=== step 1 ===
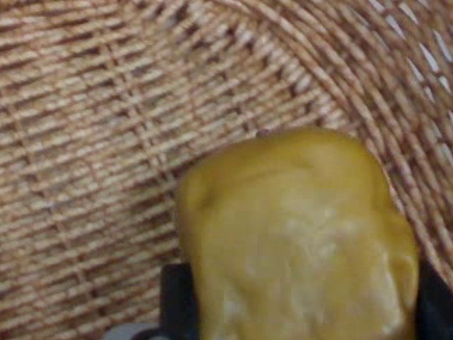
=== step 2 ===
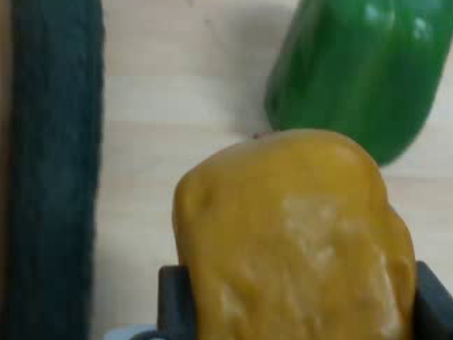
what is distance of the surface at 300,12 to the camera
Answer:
Roughly 34.4 centimetres.
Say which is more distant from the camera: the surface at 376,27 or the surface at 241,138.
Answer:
The surface at 241,138.
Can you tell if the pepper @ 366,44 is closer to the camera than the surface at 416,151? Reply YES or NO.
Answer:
YES.
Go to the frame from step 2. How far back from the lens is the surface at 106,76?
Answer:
Roughly 38.2 centimetres.
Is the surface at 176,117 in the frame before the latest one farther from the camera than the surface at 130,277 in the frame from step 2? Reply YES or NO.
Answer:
NO.
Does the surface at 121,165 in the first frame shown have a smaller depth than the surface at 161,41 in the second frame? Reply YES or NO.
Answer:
YES.
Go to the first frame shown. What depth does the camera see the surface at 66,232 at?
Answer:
Roughly 22.6 centimetres.
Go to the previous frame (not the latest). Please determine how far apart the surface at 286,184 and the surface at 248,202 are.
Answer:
Roughly 0.9 centimetres.
